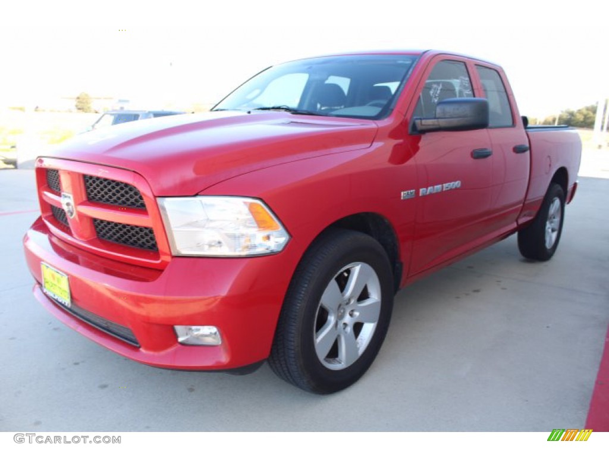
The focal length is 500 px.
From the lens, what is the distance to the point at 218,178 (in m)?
1.96

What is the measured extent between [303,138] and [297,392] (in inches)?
50.0

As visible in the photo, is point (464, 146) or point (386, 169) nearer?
point (386, 169)

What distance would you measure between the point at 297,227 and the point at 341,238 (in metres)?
0.30

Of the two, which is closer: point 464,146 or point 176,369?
point 176,369

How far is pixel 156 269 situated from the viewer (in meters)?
2.00

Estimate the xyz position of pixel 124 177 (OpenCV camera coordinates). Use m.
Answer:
(-0.73, -0.20, 2.00)

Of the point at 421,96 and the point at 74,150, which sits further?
the point at 421,96

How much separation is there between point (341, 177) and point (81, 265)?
1216mm

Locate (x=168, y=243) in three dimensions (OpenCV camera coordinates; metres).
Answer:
(-0.53, 0.06, 1.94)

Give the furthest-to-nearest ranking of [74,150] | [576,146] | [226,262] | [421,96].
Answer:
[576,146]
[421,96]
[74,150]
[226,262]

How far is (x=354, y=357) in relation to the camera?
2.51 m

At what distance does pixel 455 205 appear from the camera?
312 centimetres

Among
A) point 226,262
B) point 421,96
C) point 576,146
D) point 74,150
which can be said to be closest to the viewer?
point 226,262

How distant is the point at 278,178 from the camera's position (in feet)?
6.66

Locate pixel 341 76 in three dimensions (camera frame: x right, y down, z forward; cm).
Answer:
(24, -98, 322)

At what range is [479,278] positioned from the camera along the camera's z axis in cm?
435

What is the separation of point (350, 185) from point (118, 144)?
3.48 feet

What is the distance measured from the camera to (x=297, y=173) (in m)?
2.09

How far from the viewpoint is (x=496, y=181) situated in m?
3.55

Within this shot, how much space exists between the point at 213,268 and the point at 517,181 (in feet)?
9.47

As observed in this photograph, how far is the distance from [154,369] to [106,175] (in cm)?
118

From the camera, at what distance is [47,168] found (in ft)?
8.50
